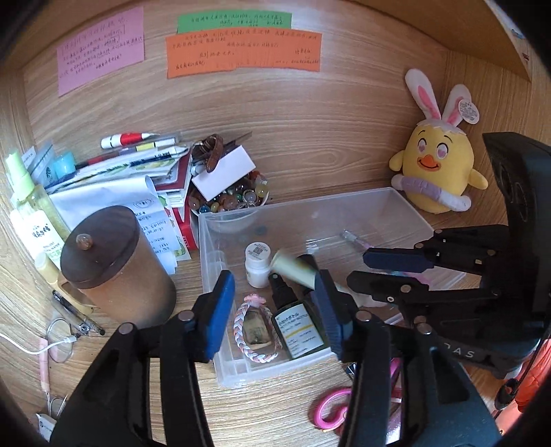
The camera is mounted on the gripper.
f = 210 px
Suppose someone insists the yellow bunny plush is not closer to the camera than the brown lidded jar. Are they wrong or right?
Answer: right
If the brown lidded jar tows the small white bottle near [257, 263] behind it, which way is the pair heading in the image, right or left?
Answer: left
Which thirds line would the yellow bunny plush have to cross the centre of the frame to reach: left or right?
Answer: left
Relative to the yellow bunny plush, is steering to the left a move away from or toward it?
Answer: away from
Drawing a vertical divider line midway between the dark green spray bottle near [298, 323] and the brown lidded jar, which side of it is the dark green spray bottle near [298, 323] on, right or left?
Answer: right
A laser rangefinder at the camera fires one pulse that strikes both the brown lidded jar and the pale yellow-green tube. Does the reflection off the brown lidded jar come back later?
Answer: no
